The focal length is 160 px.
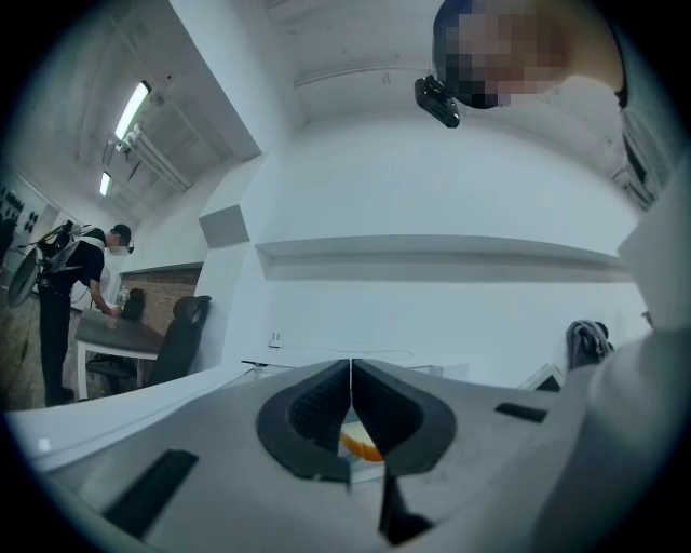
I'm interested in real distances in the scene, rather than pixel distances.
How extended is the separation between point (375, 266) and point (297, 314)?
457 millimetres

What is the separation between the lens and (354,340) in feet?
2.25

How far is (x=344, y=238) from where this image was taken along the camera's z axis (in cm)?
70.8

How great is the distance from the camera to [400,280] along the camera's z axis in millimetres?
737

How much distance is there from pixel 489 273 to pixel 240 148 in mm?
1688

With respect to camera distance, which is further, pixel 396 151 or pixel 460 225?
pixel 396 151

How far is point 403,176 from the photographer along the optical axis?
77.2cm

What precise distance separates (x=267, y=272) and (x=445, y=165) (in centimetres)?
121.8

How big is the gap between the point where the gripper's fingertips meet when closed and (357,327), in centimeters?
62.0

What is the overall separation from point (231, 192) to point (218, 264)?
0.42 meters

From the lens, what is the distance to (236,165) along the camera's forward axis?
930mm

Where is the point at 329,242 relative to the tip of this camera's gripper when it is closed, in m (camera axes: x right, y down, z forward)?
(-0.088, -0.211, 0.638)

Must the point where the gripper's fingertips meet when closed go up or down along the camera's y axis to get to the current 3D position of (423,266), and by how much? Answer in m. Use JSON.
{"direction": "up", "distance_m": 0.100}

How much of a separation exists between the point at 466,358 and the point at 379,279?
52.5 centimetres

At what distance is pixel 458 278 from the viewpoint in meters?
0.68

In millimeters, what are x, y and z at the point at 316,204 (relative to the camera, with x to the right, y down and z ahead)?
(-159, -377, 811)

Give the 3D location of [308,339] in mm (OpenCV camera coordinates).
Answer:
(-183, 301, 729)

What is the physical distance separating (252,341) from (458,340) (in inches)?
38.88

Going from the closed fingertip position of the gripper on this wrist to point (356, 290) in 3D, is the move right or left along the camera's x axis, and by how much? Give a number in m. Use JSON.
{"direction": "right", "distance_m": 0.039}

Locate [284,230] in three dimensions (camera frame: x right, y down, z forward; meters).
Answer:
(-0.321, -0.234, 0.791)

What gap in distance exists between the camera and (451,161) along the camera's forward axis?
761 millimetres

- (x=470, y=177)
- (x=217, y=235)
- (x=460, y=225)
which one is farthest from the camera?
(x=217, y=235)

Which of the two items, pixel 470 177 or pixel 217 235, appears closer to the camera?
pixel 470 177

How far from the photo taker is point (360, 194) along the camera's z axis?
0.78 metres

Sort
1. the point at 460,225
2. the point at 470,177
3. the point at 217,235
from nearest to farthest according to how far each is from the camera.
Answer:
the point at 460,225 < the point at 470,177 < the point at 217,235

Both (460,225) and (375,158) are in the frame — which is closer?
(460,225)

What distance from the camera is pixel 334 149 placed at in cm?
100.8
